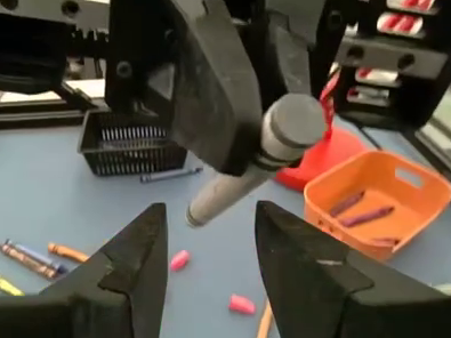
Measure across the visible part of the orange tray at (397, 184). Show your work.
True span ≈ 12.8 cm
Opposite edges: (327, 172), (424, 227)
Span in the image = √((424 − 327)² + (227 − 172)²) = 112 px
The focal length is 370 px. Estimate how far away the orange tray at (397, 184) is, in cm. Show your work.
Depth = focal length × true span / span in the image = 370 × 12.8 / 112 = 42.3 cm
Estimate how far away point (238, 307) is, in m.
0.35
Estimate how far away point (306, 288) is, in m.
0.07
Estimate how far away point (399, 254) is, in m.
0.40
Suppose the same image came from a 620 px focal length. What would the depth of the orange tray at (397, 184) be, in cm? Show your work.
Depth = focal length × true span / span in the image = 620 × 12.8 / 112 = 70.9 cm
